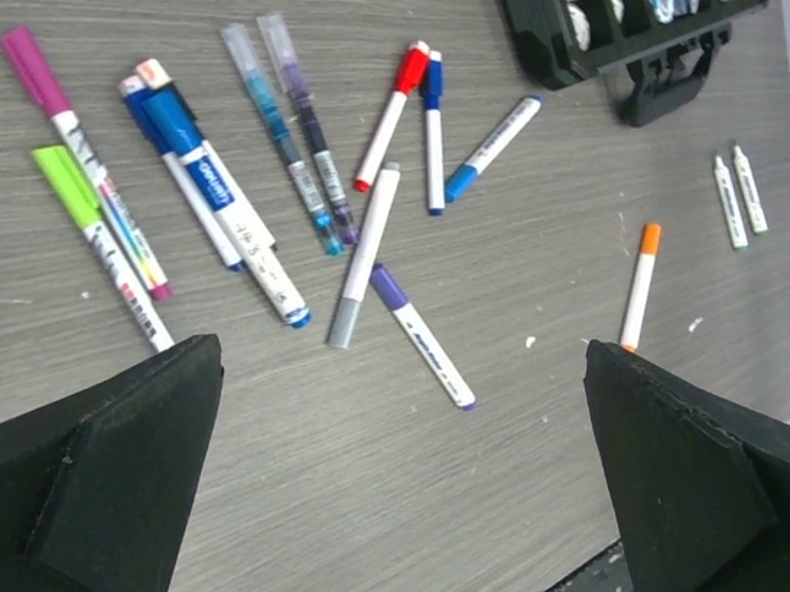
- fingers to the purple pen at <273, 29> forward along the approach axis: 9.9 inches
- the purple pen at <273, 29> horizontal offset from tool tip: 3.0 inches left
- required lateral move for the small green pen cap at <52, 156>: Left
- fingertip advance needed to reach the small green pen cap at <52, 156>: 5.6 inches
